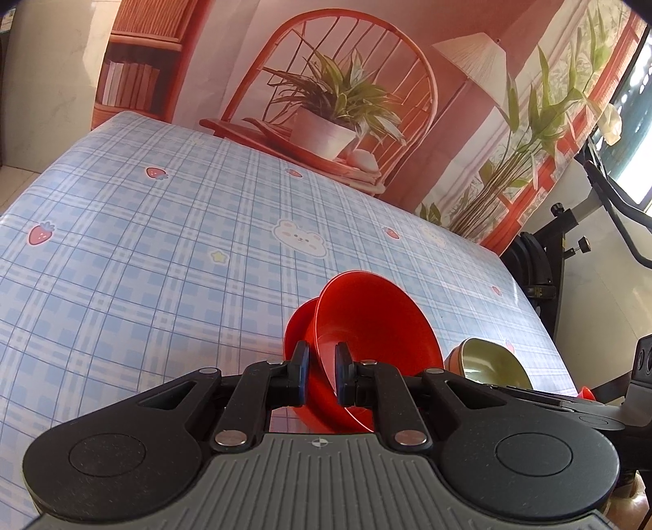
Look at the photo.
the surface at (x=307, y=356) depth value (cm) = 12
viewer distance to the surface at (x=374, y=122) (cm) = 61
front-most of the surface at (x=196, y=194), the surface at (x=95, y=251) = surface at (x=95, y=251)
3D distance between the surface at (x=374, y=309) and the surface at (x=266, y=472) (cm) = 18
estimated depth of the surface at (x=334, y=328) (cm) = 21
proximity winner the surface at (x=266, y=472) vs the surface at (x=374, y=309) = surface at (x=266, y=472)
